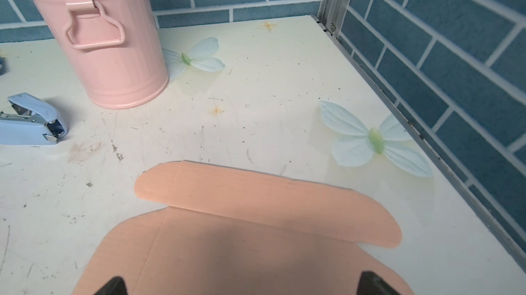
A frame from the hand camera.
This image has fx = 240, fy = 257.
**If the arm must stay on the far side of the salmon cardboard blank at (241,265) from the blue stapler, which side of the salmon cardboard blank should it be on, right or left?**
Right.

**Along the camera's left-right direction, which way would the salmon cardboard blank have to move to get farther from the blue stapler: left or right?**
Right.

